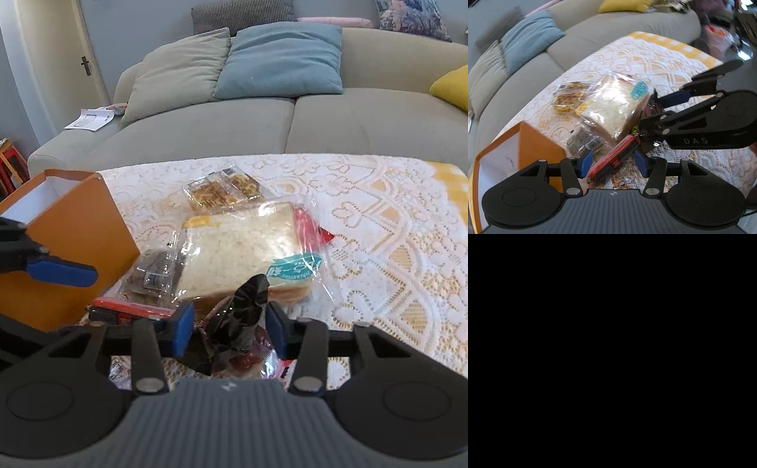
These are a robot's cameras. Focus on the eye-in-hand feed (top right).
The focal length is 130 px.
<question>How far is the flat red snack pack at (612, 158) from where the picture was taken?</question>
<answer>Approximately 6.6 inches.</answer>
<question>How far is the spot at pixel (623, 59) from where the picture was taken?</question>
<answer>Approximately 14.2 inches.</answer>
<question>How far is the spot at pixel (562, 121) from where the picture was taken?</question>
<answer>Approximately 11.6 inches.</answer>
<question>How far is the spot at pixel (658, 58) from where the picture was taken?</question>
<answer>Approximately 12.8 inches.</answer>
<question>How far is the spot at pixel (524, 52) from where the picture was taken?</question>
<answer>Approximately 23.8 inches.</answer>
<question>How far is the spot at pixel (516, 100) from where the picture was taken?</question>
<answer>Approximately 17.8 inches.</answer>
